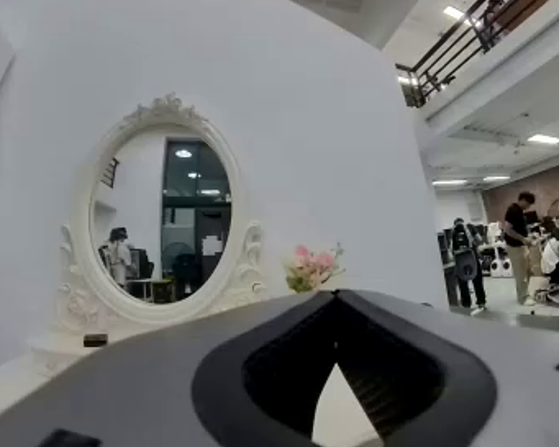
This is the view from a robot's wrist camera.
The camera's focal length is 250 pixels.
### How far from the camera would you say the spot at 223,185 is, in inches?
Maybe 33 in.

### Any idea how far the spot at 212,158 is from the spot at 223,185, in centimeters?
Roughly 11 cm in a straight line.

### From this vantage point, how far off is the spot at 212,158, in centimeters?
It's 86 cm away.

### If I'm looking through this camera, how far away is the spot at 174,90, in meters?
Depth: 0.84 m.

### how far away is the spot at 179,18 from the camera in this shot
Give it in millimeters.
Roughly 885 mm from the viewpoint.

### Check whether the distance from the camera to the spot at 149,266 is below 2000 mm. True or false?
True.

